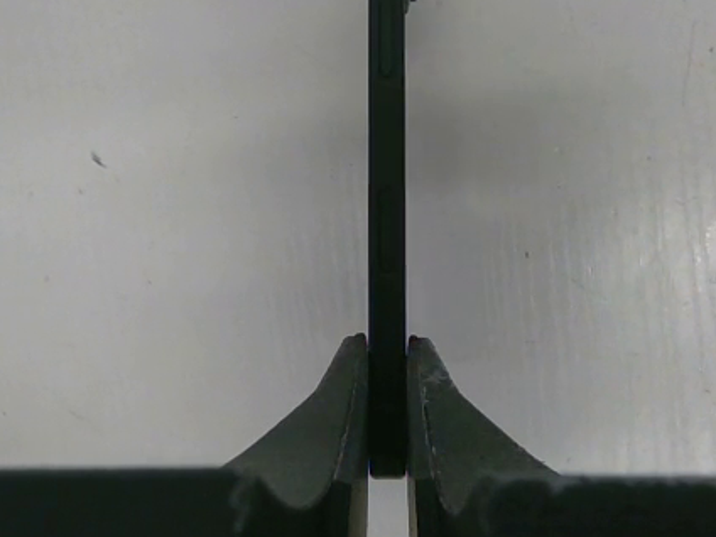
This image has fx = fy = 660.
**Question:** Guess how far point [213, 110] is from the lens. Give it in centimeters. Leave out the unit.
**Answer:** 23.1

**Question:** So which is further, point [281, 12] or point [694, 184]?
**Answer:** point [281, 12]

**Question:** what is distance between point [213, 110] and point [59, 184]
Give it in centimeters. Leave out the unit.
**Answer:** 6.8

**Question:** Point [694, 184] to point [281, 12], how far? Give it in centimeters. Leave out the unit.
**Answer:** 14.2

